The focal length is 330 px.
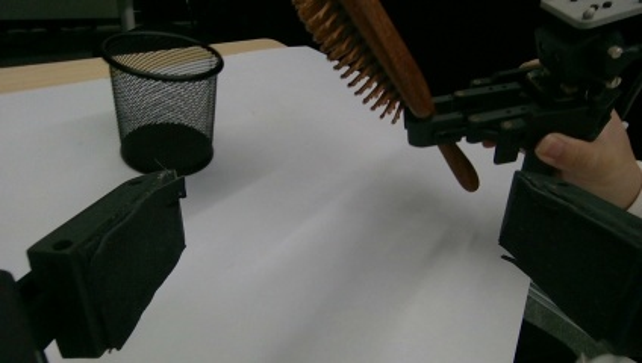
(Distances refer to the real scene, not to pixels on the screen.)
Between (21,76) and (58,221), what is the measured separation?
26.0cm

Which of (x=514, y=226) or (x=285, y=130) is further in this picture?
(x=285, y=130)

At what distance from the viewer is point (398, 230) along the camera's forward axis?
31.9cm

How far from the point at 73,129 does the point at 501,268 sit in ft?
1.419

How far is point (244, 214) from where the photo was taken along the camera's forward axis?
28.5cm

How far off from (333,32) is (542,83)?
16.3cm

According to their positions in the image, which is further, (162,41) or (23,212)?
(162,41)

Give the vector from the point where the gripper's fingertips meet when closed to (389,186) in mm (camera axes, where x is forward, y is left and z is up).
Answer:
(259, -68, -4)

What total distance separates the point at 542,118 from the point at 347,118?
0.274 metres

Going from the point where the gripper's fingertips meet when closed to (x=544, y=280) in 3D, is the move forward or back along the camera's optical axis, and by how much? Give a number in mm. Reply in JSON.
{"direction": "back", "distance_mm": 33}

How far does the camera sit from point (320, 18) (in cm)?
20.4

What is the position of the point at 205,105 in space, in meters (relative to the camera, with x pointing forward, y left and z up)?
(0.277, 0.098, 0.065)

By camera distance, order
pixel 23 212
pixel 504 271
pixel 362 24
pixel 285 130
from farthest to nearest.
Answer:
pixel 285 130, pixel 504 271, pixel 23 212, pixel 362 24

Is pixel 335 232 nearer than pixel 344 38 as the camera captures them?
No

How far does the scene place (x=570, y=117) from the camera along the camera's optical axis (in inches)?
8.79

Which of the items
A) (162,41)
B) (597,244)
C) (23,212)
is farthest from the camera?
(162,41)

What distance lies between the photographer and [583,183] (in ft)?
0.822

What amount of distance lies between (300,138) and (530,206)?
33.3cm

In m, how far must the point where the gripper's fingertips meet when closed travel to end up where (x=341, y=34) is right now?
0.136

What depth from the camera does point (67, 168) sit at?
0.272m

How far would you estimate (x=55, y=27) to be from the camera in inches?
66.15

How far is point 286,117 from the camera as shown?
43.0 centimetres

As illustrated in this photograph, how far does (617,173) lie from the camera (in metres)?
0.242

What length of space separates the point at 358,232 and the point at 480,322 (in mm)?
123

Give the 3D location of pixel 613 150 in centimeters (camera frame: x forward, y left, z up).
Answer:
(23.8, -21.3, 2.3)

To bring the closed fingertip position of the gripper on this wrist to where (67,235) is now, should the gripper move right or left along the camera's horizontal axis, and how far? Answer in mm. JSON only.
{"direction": "left", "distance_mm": 56}

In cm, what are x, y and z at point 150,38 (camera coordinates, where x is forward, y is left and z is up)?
(28.1, 14.7, 12.4)
